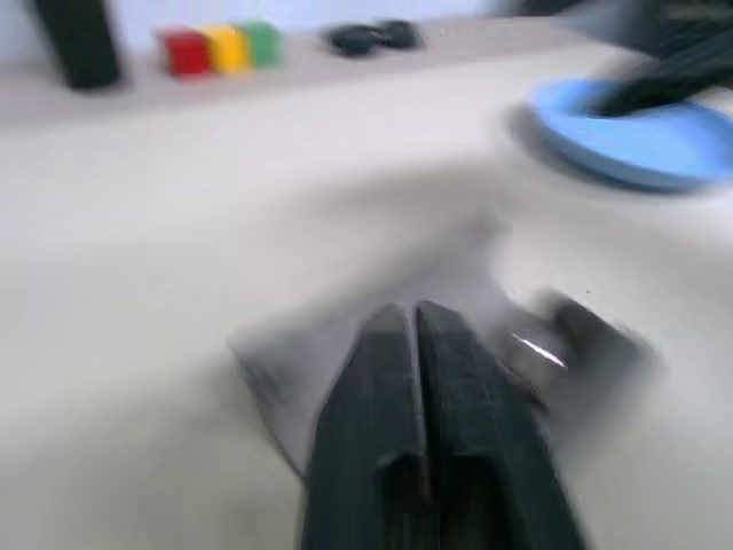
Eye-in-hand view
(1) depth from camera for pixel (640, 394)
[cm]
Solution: Approx. 20.8cm
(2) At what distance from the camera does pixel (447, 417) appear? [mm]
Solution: Approx. 61mm
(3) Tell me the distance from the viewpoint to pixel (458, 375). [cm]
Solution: Approx. 6.7cm
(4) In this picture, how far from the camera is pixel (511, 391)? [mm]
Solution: Approx. 65mm
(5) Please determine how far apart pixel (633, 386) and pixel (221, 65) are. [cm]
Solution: Approx. 51.1cm
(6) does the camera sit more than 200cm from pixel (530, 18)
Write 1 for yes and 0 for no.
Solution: 0
